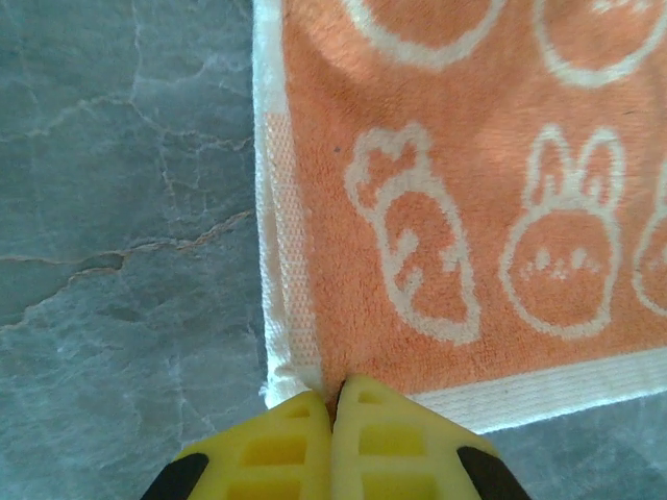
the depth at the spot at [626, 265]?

14.1 centimeters.

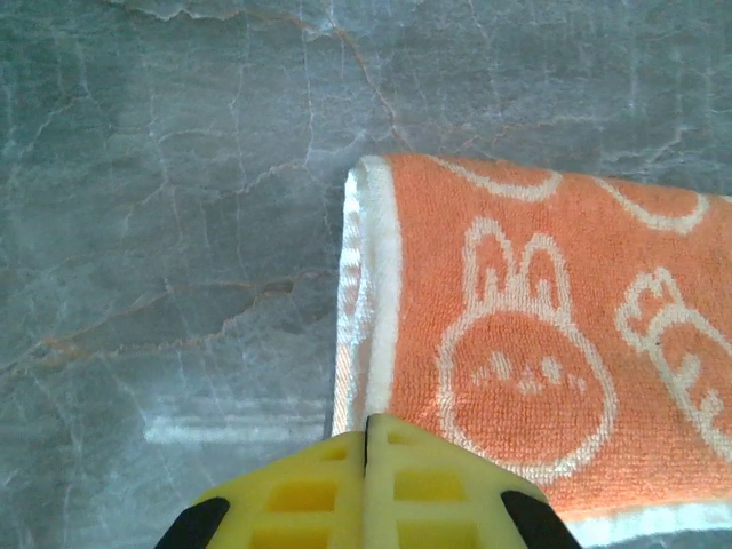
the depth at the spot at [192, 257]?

13.5 centimeters.

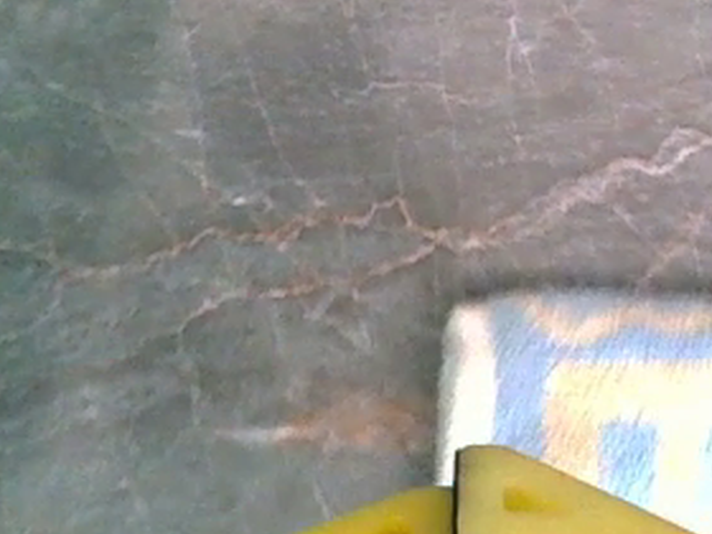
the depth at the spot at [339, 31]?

15.7 centimeters.

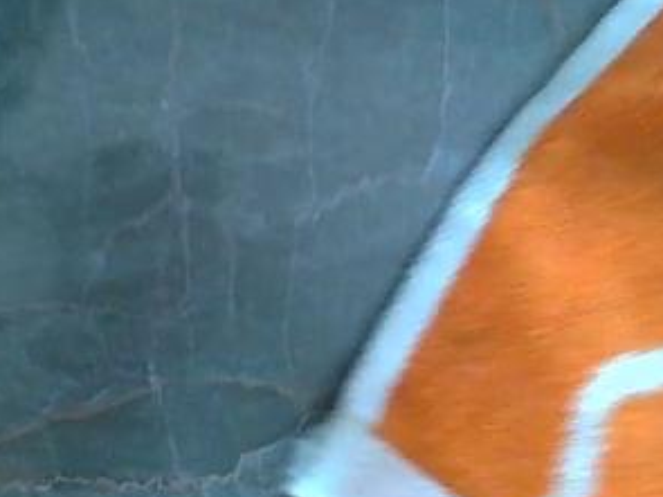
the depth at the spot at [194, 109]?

14.3 centimeters.

